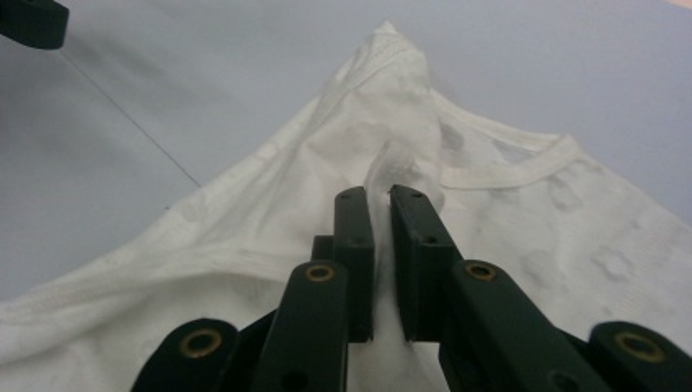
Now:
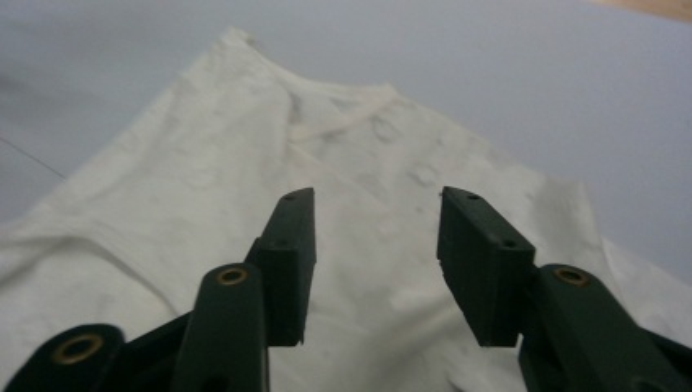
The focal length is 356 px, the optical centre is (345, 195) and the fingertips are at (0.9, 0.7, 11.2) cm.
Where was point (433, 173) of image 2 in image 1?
[625, 265]
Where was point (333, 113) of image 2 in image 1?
[497, 160]
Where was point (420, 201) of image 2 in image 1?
[608, 300]
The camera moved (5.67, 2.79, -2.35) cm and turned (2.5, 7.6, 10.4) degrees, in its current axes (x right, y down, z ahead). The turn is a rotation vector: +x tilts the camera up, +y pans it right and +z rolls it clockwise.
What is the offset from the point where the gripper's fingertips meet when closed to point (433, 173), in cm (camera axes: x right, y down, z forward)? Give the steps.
In image 1: (625, 265)
Lens distortion: small
Without the rotation = (625, 265) rotated by (-2.5, -7.6, -10.4) degrees = (565, 231)
Shift in x = 565 - 433 = 132 px
Pixels from centre = 565 - 345 = 220 px
Depth = (focal length × move right - pixels from centre × move ahead) / shift = (356 × 5.67 - 220 × (-2.35)) / 132 = (2018.52 - (-517)) / 132 = 2535.52 / 132 = 19.2 cm
Right of the camera = (x - centre x) × depth / focal length = (433 - 345) × 19.2 / 356 = 4.7 cm
Down from the camera = (y - centre y) × depth / focal length = (173 - 195) × 19.2 / 356 = -1.2 cm
From the fingertips = (right, down, depth) - fingertips = (4.7, -1.2, 19.2) - (0.9, 0.7, 11.2) = (3.8, -1.9, 8.0) cm
Between the fingers? no
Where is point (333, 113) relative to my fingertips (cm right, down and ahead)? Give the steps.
In image 1: (497, 160)
Lens distortion: small
Without the rotation = (497, 160) rotated by (-2.5, -7.6, -10.4) degrees = (437, 155)
Shift in x = 437 - 333 = 104 px
Pixels from centre = 437 - 345 = 92 px
Depth = (focal length × move right - pixels from centre × move ahead) / shift = (356 × 5.67 - 92 × (-2.35)) / 104 = (2018.52 - (-216.2)) / 104 = 2234.72 / 104 = 21.5 cm
Right of the camera = (x - centre x) × depth / focal length = (333 - 345) × 21.5 / 356 = -0.7 cm
Down from the camera = (y - centre y) × depth / focal length = (113 - 195) × 21.5 / 356 = -5.0 cm
From the fingertips = (right, down, depth) - fingertips = (-0.7, -5.0, 21.5) - (0.9, 0.7, 11.2) = (-1.6, -5.7, 10.3) cm
Between the fingers? no
